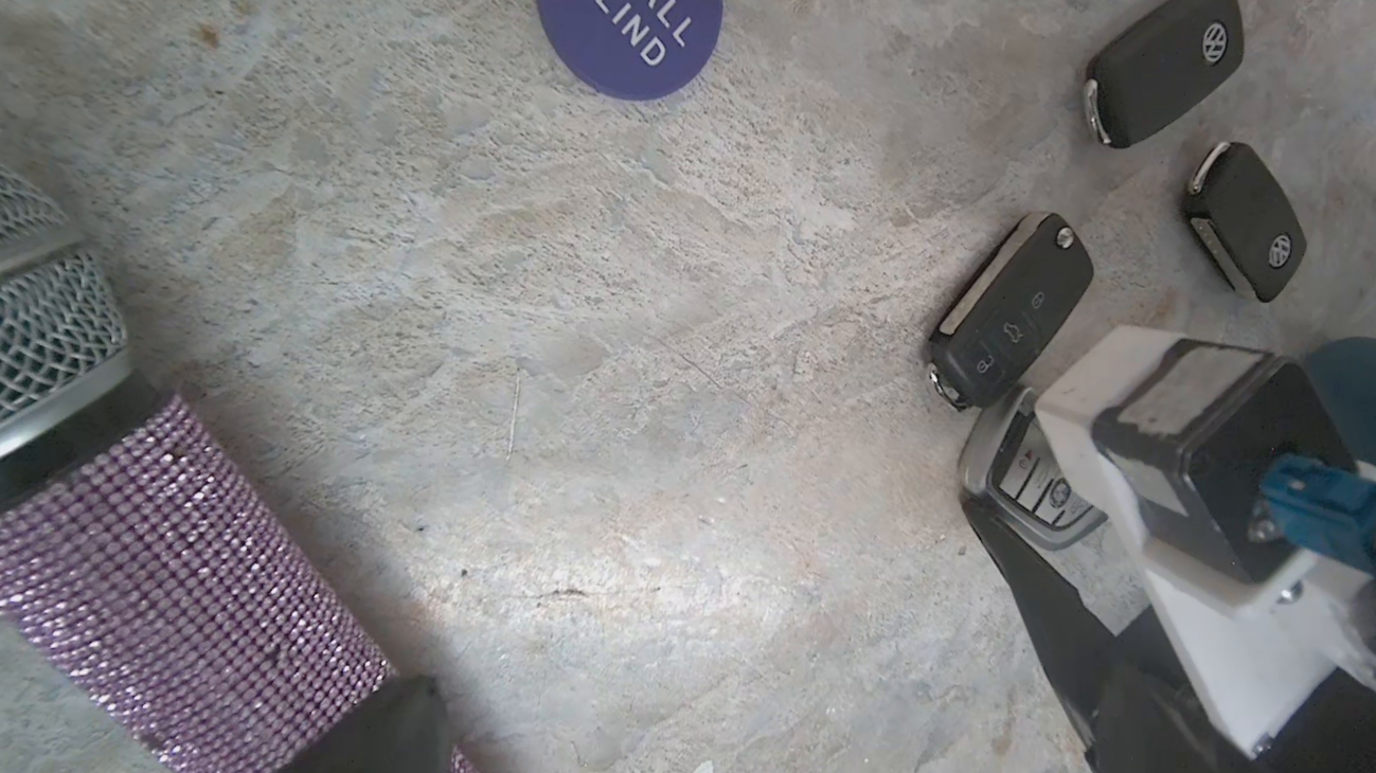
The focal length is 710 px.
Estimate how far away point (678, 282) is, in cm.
20.0
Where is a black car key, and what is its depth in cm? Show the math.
Location: (1032, 280)
Edges: (944, 396), (1073, 230)
Span in the image = √((1073 − 944)² + (396 − 230)²) = 210 px
Physical span ≈ 6.7 cm
Distance from the camera = focal length × physical span / span in the image = 710 × 6.7 / 210 = 22.7 cm
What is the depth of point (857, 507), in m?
0.240
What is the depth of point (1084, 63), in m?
0.243
